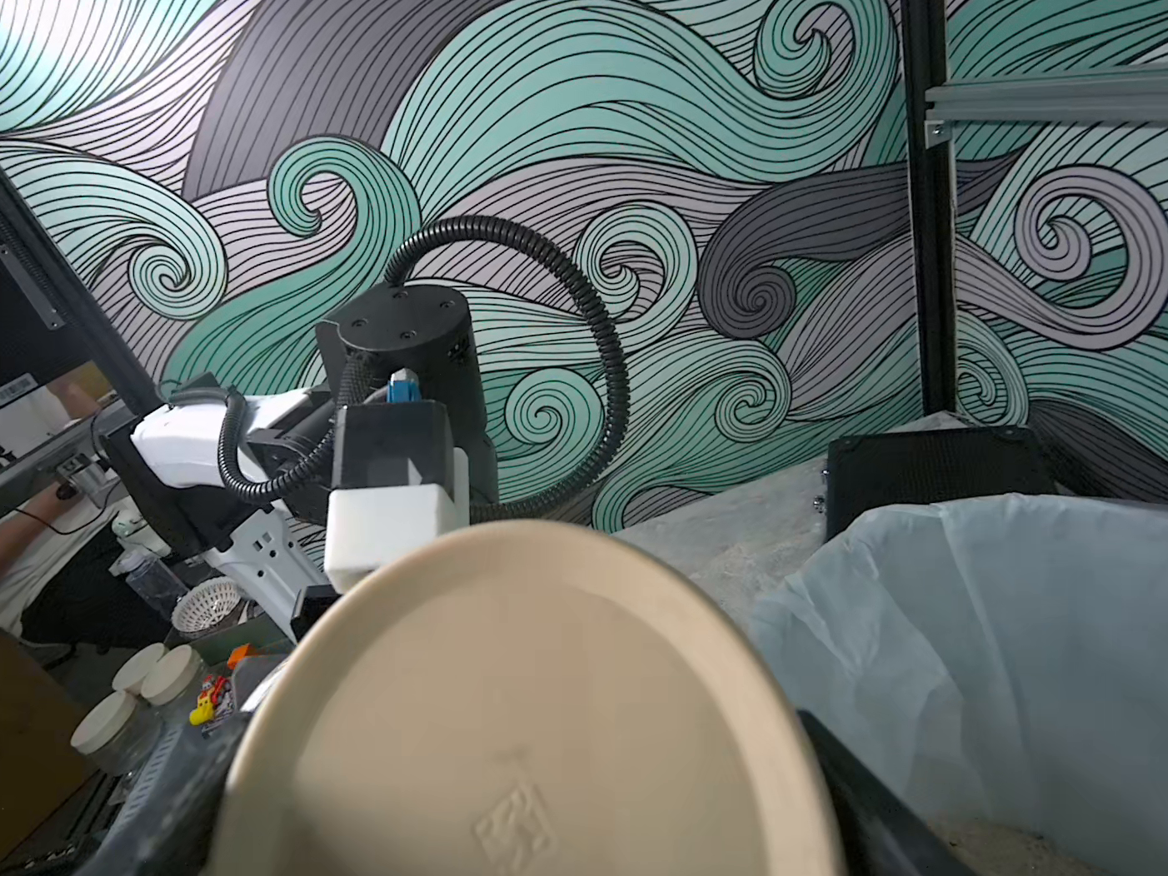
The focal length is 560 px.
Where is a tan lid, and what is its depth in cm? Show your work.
Location: (527, 747)
Opposite edges: (252, 725), (798, 725)
Apparent size = 798 - 252 = 546 px
Actual size ~ 7.5 cm
Distance from the camera = focal length * actual size / apparent size = 560 * 7.5 / 546 = 7.7 cm
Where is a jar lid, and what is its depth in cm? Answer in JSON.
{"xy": [177, 667], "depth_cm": 83.1}
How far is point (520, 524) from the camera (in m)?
0.089
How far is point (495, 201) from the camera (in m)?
0.690
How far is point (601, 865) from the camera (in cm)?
7.1
